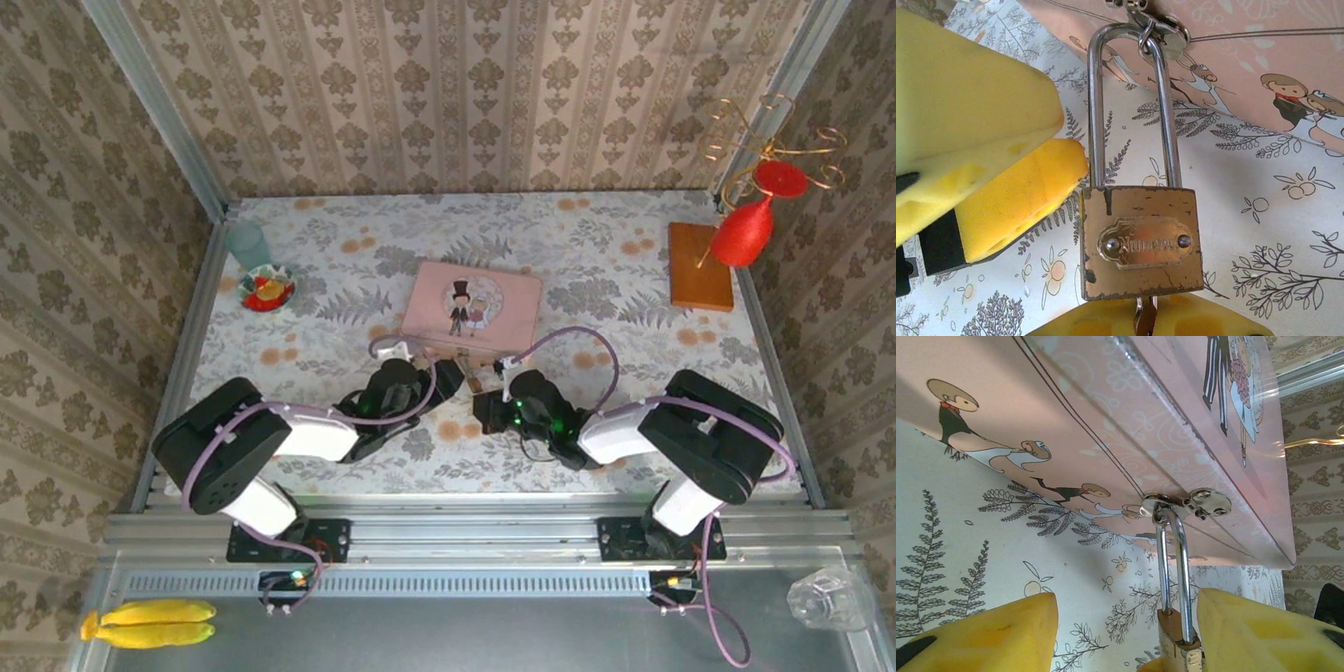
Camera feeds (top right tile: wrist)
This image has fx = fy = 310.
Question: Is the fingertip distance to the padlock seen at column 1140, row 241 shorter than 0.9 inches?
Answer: no

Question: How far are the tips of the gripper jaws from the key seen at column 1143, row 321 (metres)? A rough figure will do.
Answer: approximately 0.02 metres

